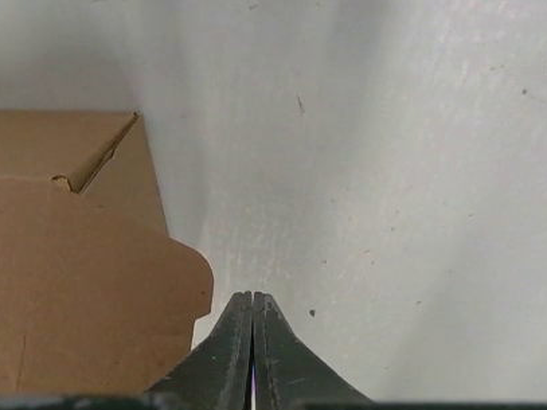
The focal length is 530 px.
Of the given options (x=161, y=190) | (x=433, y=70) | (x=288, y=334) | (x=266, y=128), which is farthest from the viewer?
(x=161, y=190)

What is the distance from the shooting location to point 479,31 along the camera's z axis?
15.3 centimetres

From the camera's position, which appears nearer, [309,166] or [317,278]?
[309,166]

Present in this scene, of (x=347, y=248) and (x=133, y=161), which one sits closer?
(x=133, y=161)

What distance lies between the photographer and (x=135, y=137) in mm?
180

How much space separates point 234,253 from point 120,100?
76mm

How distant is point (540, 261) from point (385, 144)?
0.247ft

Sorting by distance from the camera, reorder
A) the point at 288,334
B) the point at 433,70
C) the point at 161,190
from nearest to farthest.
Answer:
the point at 288,334 < the point at 433,70 < the point at 161,190

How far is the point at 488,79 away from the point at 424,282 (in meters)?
0.084

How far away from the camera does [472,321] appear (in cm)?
21.9

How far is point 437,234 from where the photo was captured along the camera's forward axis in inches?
7.69

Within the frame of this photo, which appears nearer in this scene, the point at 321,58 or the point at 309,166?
the point at 321,58

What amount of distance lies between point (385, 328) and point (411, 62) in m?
0.119

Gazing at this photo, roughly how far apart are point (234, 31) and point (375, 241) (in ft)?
0.301

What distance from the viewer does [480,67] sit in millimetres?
159

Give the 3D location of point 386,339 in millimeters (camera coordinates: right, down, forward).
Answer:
(50, 60, 235)

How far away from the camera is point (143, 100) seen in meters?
0.185

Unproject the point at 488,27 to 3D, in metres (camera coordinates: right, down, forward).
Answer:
(0.060, -0.050, 0.152)

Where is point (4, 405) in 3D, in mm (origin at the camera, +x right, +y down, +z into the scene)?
(-18, 13, 33)

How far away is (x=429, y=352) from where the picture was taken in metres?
0.235

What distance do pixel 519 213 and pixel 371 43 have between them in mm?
79

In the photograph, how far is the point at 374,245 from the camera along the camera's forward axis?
20.4cm

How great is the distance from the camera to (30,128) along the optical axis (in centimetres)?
17.7
